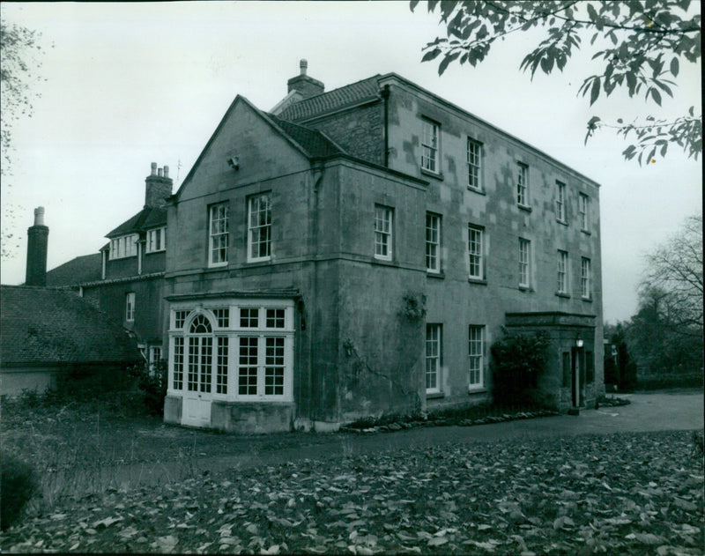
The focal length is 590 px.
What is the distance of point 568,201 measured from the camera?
29.9m

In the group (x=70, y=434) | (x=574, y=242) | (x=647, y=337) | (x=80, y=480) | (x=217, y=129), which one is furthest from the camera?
(x=574, y=242)

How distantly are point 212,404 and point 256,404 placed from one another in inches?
51.8

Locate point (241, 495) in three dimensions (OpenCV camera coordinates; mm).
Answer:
(-1300, 2539, 6914)

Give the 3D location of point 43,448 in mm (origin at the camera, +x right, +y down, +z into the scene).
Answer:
(-5977, 3308, 11469)

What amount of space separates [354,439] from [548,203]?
17962mm

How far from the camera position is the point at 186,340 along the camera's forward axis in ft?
59.3

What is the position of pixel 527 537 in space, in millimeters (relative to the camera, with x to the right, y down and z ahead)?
(1585, 2356, 5371)

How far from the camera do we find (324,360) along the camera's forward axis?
16281 mm

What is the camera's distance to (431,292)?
2014cm

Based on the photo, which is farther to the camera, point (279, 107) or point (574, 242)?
point (574, 242)

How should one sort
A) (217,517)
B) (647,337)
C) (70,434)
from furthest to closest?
(647,337)
(70,434)
(217,517)

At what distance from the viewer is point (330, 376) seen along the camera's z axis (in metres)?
16.1

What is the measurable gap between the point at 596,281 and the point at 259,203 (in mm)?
21083

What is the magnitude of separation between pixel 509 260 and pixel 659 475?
17101 mm

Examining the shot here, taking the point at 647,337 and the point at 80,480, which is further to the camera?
the point at 647,337

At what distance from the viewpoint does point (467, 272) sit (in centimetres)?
2208

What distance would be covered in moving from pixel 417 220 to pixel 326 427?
723 centimetres

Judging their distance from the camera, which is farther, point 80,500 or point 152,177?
point 152,177

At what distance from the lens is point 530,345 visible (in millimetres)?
22406

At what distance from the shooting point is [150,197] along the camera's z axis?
2828 cm

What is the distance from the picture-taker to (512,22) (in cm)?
598

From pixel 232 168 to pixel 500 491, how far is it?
1514 centimetres
